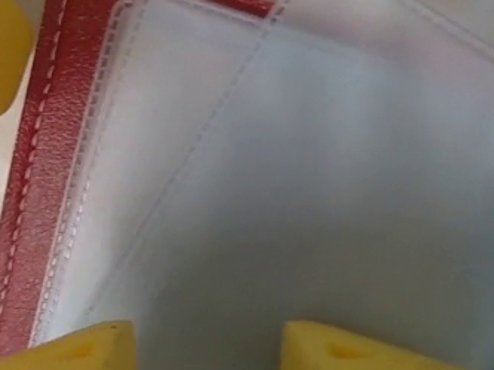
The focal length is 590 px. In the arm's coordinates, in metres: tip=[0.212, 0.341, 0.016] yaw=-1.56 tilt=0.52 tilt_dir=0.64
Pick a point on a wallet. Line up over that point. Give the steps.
Wallet: pixel (163, 187)
Spot straight below the gripper: (222, 335)
Offset right in the picture ≈ -0.011 m
Offset up in the picture ≈ 0.024 m
Picture right, in the arm's axes = (cos(yaw), sin(yaw)) = (cos(-1.56), sin(-1.56)) = (0.011, -1.000)
Picture up, in the arm's axes = (-sin(yaw), cos(yaw)) = (1.000, 0.011)
Move = offset right · picture right + offset up · picture up = -0.011 · (0.011, -1.000) + 0.024 · (1.000, 0.011) = (0.024, 0.011) m
Goal = tip + move = (0.212, 0.341) + (0.024, 0.011) = (0.236, 0.352) m
Distance to move = √(0.024² + 0.011²) = 0.026 m
Already lined up (within 0.02 m)? 0.026 ≥ 0.02, so no
